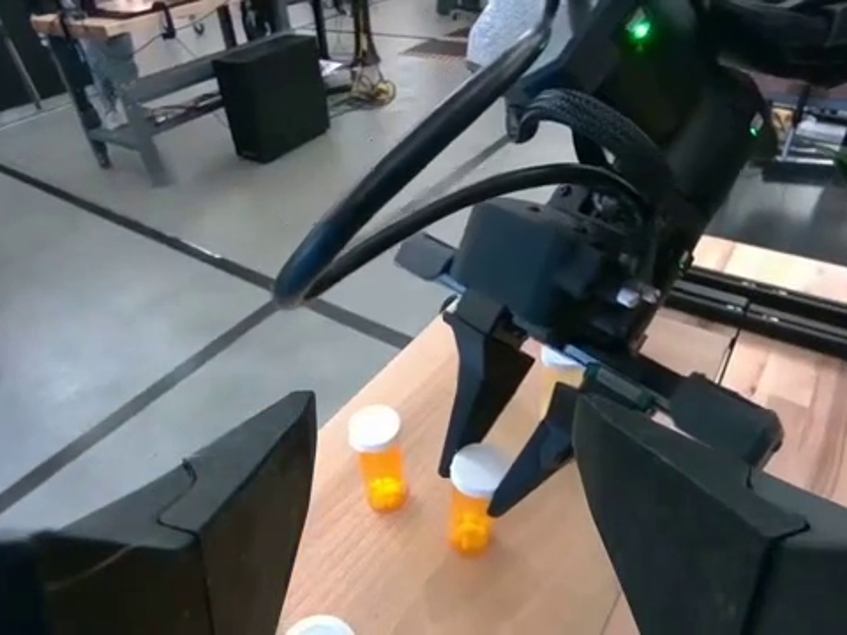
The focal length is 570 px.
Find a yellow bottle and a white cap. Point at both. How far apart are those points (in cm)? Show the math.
Yellow bottle: pixel (374, 422), depth ≈ 29.2 cm
White cap: pixel (480, 466), depth ≈ 26.7 cm
Offset in the image plane ≈ 5.3 cm
Depth offset = 29.2 - 26.7 = 2.5 cm
Straight-line distance = √(offset in the image plane² + depth offset²) = √(5.3² + 2.5²) = 5.9 cm
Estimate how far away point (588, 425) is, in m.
0.10
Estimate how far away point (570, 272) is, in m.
0.22
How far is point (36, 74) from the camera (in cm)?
442.8
